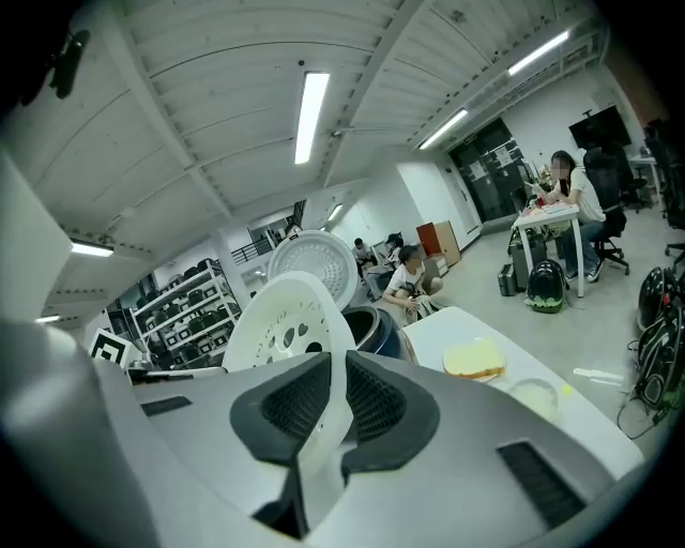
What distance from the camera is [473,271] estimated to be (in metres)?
2.214

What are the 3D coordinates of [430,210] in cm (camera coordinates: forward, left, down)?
(297.8, -187.3, -124.6)

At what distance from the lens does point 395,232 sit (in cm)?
369.7

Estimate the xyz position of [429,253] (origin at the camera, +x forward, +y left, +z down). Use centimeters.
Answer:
(297.9, -178.7, -34.8)

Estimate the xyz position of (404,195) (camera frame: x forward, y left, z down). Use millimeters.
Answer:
(3021, -1311, -1546)

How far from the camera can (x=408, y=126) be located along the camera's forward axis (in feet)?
7.624

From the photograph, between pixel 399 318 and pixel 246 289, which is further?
pixel 246 289

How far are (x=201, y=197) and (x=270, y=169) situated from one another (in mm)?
1170

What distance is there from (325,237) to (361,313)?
0.775ft

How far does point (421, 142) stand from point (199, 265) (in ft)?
15.933

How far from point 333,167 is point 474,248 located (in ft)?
11.414

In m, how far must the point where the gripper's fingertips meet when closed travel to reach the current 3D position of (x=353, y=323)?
0.312

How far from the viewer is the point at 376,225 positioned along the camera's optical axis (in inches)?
162.99

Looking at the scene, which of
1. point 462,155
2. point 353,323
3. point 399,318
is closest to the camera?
point 353,323

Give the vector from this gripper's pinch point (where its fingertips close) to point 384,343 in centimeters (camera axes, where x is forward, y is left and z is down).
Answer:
(13.9, -8.0, 6.5)

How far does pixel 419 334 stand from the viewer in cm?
52.3

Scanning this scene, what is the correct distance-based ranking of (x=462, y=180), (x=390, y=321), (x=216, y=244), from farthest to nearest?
(x=462, y=180) → (x=216, y=244) → (x=390, y=321)

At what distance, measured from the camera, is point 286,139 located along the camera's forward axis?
1.775 metres

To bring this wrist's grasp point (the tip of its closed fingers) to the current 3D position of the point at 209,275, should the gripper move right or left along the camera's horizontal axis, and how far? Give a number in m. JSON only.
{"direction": "left", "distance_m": 2.149}

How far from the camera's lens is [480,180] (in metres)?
3.040

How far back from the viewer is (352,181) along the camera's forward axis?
137.74 inches

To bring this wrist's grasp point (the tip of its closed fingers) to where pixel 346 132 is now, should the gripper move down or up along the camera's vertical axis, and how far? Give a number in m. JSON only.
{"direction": "up", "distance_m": 1.951}

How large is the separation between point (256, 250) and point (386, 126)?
15.486 ft

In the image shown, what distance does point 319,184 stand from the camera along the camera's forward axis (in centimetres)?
329.3

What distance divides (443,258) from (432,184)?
1.764 meters

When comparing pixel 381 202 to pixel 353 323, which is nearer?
pixel 353 323
